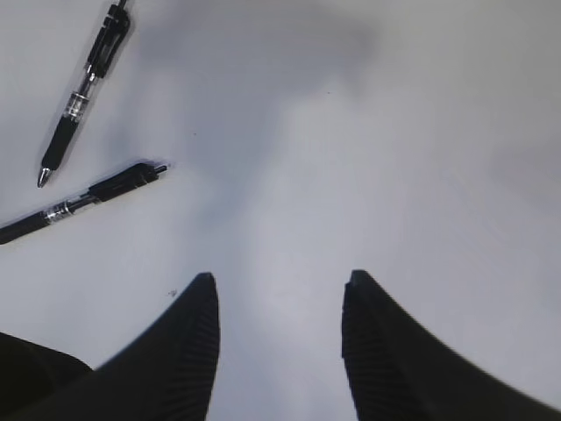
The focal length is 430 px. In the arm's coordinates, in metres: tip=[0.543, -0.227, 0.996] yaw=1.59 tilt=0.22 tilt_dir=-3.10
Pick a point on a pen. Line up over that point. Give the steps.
Pen: at (116, 26)
Going straight down, the gripper lands at: (274, 173)
Error right in the image: about -0.107 m
Error up in the image: about 0.102 m
Image right, in the arm's axes = (cos(yaw), sin(yaw)) = (cos(1.59), sin(1.59)) = (-0.019, 1.000)
Image up, in the arm's axes = (-sin(yaw), cos(yaw)) = (-1.000, -0.019)
Move = error right * image right + error up * image up = -0.107 * (-0.019, 1.000) + 0.102 * (-1.000, -0.019) = (-0.100, -0.109) m
Target = tip + move = (0.543, -0.227) + (-0.100, -0.109) = (0.443, -0.336) m
Length of the move = sqrt((-0.100)^2 + (-0.109)^2) = 0.148 m
Lined up before the move (within 0.02 m)? 0.148 >= 0.02, so no
